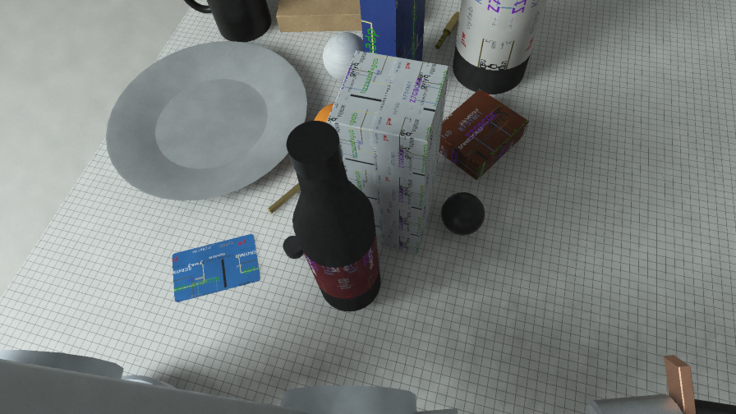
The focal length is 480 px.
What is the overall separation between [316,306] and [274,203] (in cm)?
12.3

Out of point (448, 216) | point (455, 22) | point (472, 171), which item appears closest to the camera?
point (448, 216)

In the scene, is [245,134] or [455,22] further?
[455,22]

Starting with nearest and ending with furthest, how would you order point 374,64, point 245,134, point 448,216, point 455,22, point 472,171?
point 374,64
point 448,216
point 472,171
point 245,134
point 455,22

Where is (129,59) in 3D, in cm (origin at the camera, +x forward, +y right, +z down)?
(152.8, -76.3, -47.2)

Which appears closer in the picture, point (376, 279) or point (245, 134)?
point (376, 279)

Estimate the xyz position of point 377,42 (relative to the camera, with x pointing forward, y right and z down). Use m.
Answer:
(0.492, 0.010, -0.170)

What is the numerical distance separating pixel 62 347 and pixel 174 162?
0.718 ft

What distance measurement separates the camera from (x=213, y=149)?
1.814 ft

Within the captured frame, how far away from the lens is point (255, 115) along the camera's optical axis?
0.574m

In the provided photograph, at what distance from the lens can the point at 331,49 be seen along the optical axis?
554mm

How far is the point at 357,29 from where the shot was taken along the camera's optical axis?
25.02 inches

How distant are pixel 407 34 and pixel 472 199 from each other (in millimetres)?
192

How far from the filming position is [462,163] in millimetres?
515

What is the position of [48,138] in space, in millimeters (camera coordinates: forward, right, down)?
(1391, -932, -200)

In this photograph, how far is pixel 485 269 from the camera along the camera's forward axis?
46.8cm

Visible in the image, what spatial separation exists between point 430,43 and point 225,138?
28.7cm

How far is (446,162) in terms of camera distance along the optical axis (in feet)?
1.742

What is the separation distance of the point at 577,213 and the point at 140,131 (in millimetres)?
500

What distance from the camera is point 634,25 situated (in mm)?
613

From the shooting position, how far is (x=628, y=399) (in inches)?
10.41

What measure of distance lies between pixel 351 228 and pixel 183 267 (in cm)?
24.5
